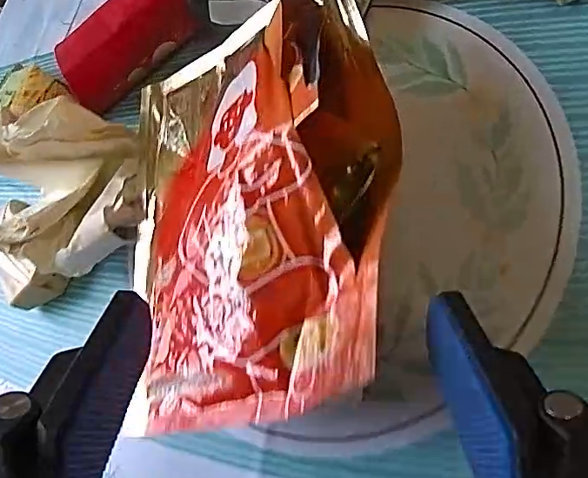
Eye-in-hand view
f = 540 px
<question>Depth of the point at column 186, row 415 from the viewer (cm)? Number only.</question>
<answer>16.3</answer>
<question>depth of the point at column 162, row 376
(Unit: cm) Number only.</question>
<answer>17.3</answer>
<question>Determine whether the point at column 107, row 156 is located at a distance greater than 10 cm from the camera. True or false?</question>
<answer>true</answer>
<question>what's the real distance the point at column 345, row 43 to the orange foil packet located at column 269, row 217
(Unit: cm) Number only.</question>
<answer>6.0</answer>
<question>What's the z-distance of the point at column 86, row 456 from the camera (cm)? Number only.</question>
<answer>8.3</answer>
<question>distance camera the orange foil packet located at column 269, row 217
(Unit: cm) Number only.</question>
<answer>14.8</answer>
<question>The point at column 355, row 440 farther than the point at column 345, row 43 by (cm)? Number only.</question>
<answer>3.6</answer>
